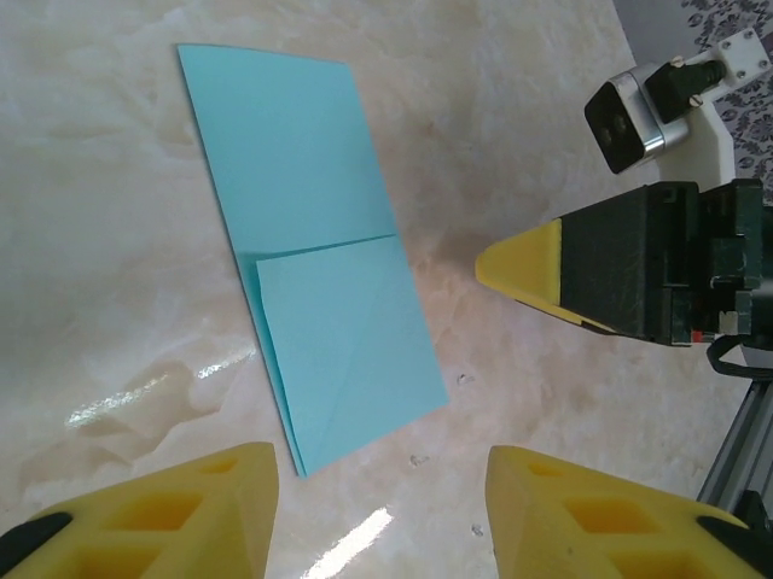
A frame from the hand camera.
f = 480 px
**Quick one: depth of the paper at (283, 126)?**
The depth is 22.8cm.

